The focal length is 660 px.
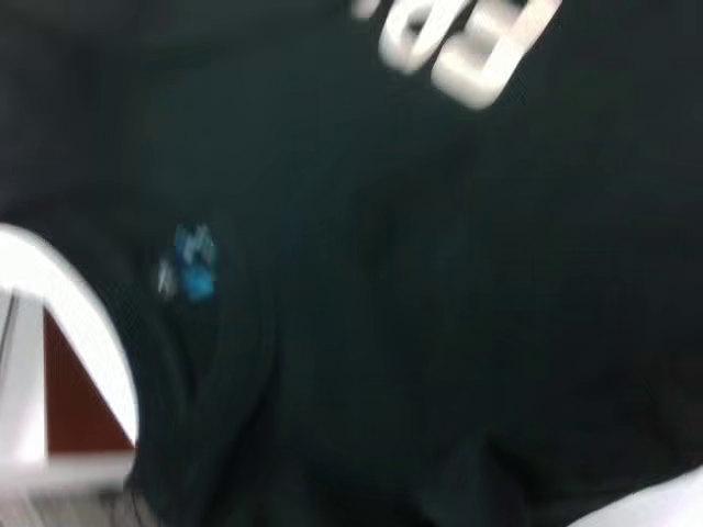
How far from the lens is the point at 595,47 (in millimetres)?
233

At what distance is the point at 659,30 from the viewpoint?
0.738 ft

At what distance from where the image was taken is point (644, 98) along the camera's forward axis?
8.82 inches

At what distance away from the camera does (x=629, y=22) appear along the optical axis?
229 mm
